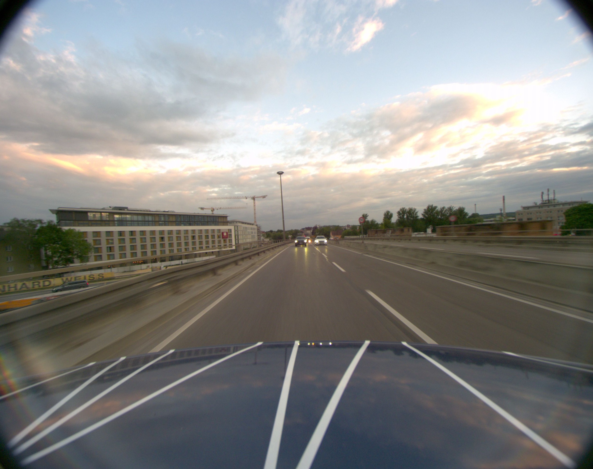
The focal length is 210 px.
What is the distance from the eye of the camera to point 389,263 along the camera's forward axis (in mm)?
11531

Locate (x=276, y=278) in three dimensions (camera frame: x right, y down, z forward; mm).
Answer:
(-853, 1622, 8193)

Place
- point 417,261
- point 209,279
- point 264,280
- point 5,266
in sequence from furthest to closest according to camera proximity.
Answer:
point 5,266 → point 417,261 → point 264,280 → point 209,279

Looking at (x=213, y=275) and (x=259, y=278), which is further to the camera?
(x=259, y=278)

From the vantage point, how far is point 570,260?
9162 millimetres

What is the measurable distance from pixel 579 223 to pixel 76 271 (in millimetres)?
187274

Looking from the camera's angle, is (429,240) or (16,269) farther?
(16,269)

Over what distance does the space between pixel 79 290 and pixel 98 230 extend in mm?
48809

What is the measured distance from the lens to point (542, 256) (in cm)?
1081

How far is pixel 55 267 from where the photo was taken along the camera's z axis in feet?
188

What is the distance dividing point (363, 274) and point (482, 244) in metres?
15.7

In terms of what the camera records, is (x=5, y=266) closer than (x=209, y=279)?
No

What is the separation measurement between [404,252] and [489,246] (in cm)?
982

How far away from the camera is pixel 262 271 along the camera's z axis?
9762 millimetres

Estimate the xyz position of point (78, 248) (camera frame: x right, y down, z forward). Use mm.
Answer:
(-64359, 3416, 61020)

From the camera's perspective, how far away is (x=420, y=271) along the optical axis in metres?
8.83

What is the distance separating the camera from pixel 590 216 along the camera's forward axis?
76.4 metres

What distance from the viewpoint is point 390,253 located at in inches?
541

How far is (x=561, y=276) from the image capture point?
4673mm

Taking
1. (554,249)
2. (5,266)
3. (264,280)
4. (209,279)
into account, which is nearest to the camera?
(209,279)

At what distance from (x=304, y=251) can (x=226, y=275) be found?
1443 centimetres

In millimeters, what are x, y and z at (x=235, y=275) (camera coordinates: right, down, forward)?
(-2423, 1490, 8136)

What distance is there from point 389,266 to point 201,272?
8369 millimetres
